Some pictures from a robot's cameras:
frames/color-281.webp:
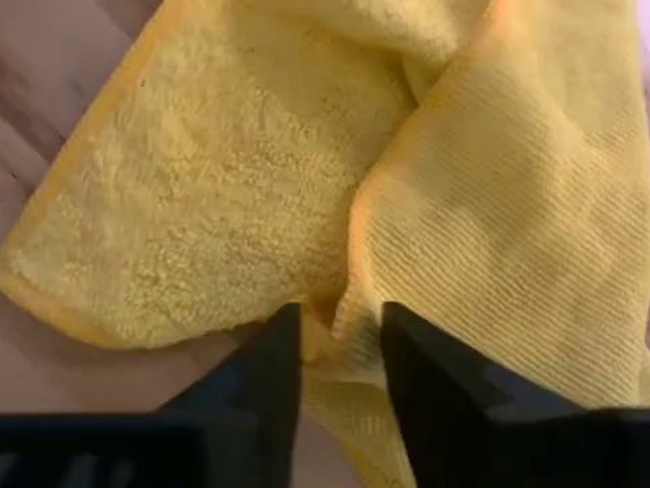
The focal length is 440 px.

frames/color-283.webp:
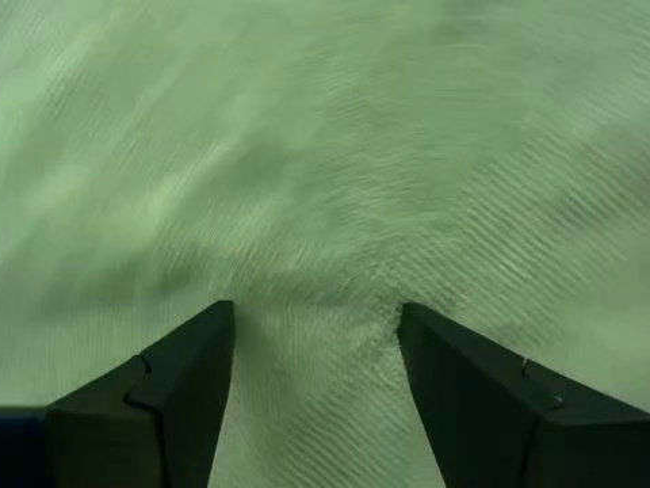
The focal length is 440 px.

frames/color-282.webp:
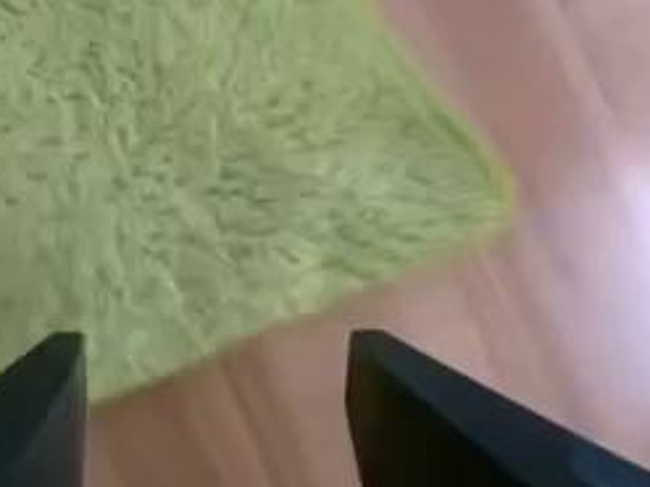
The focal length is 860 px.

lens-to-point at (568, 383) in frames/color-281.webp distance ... 13.5 centimeters
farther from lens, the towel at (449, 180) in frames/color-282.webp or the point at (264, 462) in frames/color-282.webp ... the towel at (449, 180) in frames/color-282.webp
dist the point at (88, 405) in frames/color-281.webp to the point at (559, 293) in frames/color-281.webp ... 14.8 centimeters
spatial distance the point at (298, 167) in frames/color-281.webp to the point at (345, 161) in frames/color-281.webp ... 1.4 centimeters
